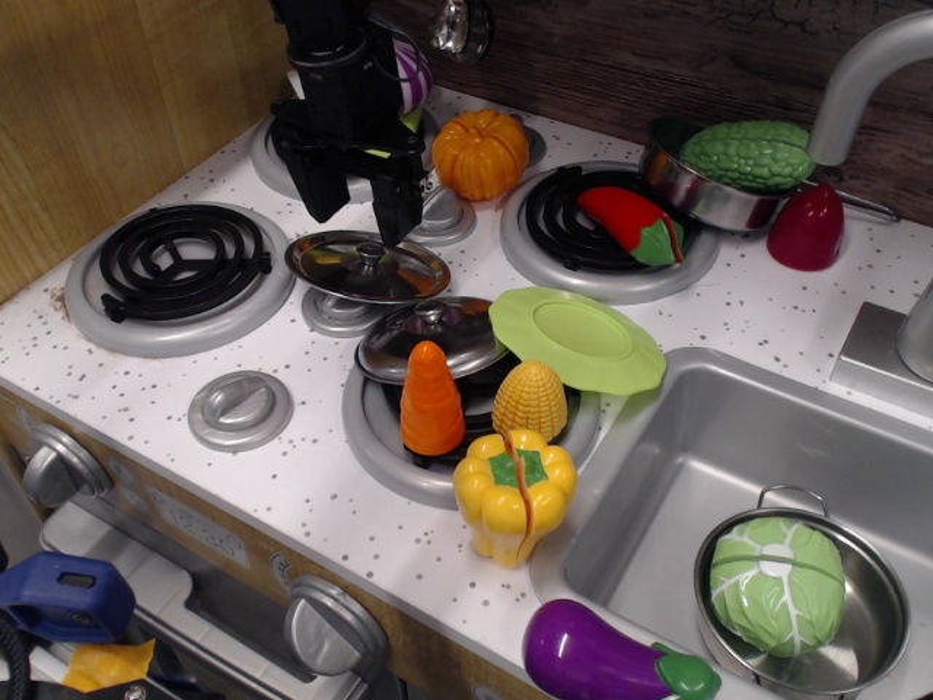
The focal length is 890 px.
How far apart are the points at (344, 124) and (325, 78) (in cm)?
2.5
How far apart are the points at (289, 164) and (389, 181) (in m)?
0.074
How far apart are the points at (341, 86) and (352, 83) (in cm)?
0.8
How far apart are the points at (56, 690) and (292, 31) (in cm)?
30.2
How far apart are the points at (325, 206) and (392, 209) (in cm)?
6.8
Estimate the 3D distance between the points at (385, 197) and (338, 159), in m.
0.041
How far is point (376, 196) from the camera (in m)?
0.468
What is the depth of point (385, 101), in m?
0.468
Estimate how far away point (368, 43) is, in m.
0.440
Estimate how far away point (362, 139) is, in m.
0.456
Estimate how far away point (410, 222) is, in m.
0.498
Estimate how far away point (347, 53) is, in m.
0.426
